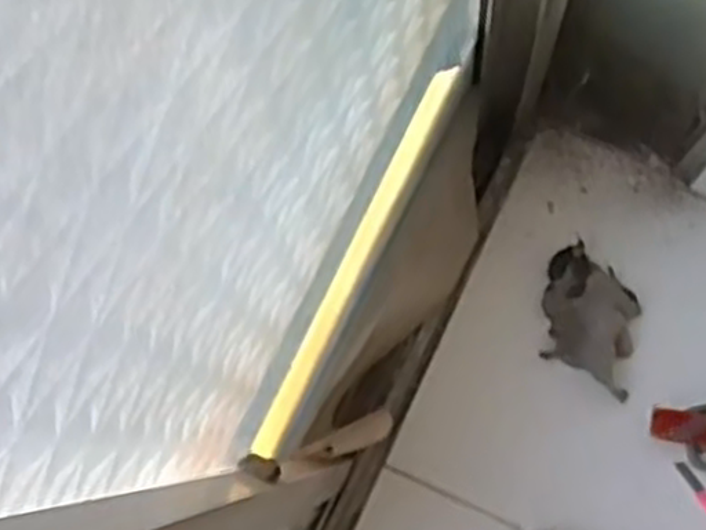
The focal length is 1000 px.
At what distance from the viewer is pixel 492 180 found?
1340 mm

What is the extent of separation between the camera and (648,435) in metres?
1.26

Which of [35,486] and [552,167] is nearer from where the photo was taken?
[35,486]

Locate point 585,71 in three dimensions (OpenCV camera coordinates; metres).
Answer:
(0.287, -0.239, 1.223)

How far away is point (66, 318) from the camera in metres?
0.34

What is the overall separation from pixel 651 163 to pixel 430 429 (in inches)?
18.18

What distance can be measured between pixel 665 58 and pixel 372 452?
60.7 centimetres

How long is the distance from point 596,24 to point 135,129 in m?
0.90

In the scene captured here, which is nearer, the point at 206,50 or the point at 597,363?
the point at 206,50

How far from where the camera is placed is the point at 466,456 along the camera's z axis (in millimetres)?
1308

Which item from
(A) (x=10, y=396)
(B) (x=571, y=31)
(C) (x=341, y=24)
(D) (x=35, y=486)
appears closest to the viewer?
(A) (x=10, y=396)

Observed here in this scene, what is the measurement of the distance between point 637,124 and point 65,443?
104.2 cm

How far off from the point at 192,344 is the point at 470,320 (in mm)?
847

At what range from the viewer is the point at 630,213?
4.337 ft

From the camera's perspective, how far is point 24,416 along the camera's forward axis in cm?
33.8

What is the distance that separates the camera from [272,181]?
1.647ft

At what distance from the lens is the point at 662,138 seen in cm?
127.4

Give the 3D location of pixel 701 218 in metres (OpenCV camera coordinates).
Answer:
(0.463, -0.061, 1.312)

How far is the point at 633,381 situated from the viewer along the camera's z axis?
1.27m

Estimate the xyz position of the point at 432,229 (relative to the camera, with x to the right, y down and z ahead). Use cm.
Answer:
(9.1, -4.0, 113.9)

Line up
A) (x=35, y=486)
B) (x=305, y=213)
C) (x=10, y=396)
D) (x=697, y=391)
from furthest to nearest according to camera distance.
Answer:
(x=697, y=391) → (x=305, y=213) → (x=35, y=486) → (x=10, y=396)

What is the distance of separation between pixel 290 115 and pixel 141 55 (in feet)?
0.58

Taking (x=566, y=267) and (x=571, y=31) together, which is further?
(x=566, y=267)
